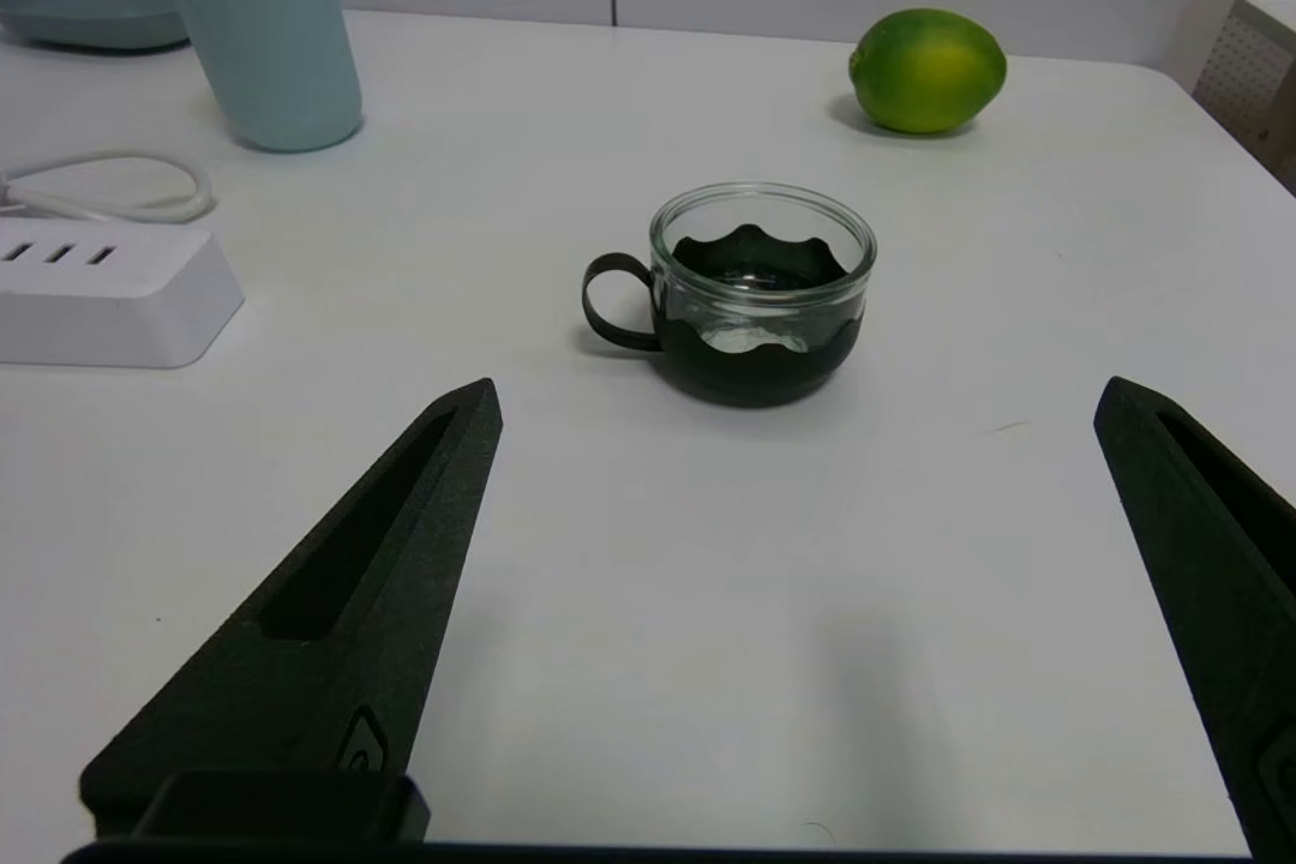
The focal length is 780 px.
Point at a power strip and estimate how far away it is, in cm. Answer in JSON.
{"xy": [79, 292], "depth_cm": 25.2}
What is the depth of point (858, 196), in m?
0.400
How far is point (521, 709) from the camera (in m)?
0.190
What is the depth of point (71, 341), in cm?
26.7
